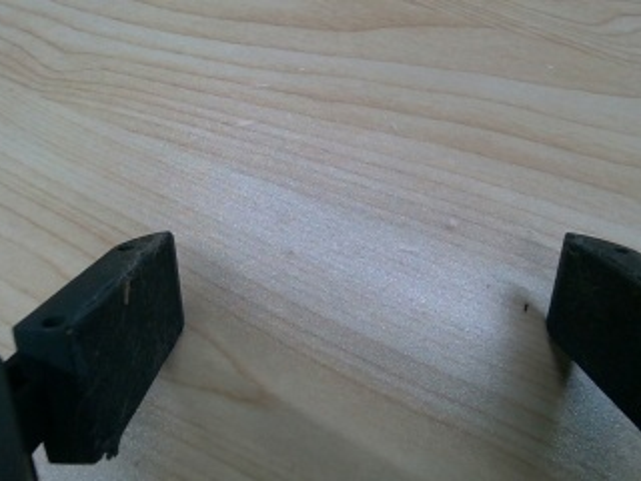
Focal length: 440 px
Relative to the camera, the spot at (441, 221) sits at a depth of 110 mm.
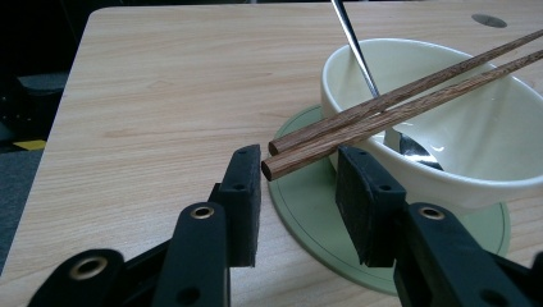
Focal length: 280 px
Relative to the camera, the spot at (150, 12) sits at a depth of 336 mm.
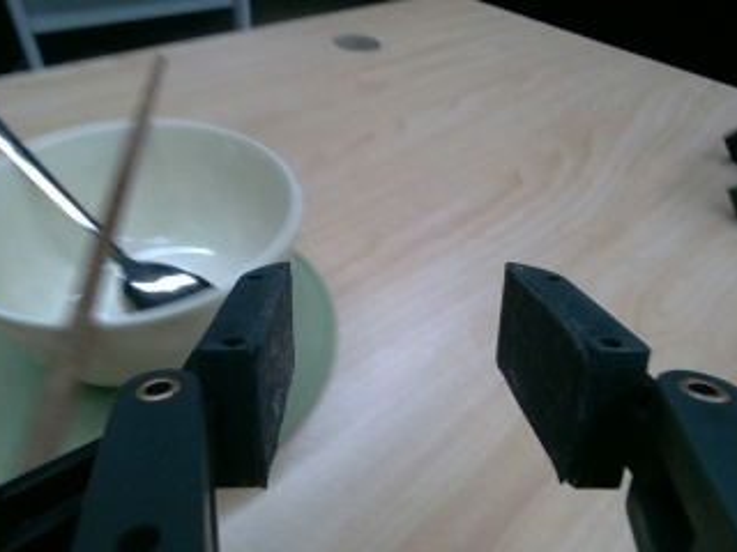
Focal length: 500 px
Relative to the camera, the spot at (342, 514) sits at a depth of 172 mm.
